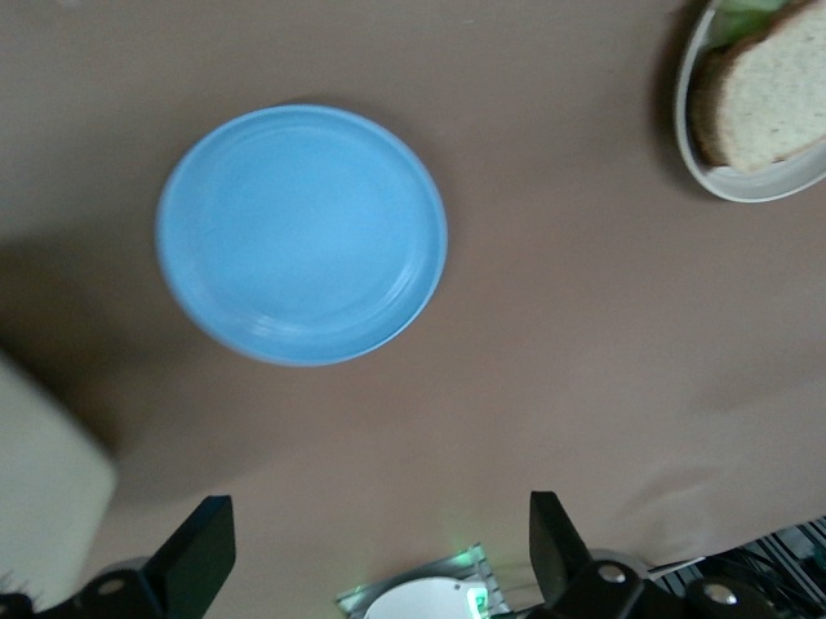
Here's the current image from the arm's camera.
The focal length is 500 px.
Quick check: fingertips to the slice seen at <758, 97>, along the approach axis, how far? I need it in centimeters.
20.9

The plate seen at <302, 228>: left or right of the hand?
left

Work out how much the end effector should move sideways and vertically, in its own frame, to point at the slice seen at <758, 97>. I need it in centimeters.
right 25.4 / up 20.0

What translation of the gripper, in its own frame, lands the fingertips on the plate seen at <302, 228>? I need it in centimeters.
left 7.4 / up 10.7 / forward 21.1

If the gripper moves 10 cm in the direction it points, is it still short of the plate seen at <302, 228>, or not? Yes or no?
Yes

